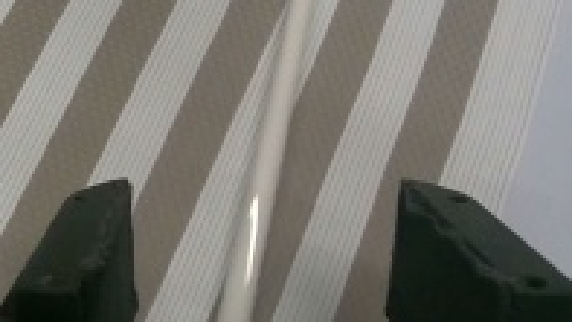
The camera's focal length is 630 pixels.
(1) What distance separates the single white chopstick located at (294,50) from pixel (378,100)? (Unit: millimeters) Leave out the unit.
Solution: 21
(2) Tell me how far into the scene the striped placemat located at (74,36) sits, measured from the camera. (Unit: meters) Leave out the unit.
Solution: 0.138
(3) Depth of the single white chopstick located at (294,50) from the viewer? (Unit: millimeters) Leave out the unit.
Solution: 143
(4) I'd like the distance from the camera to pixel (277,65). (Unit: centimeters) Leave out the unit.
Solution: 14.2
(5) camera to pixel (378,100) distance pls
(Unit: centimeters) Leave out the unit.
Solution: 14.2
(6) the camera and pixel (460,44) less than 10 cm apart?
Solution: no
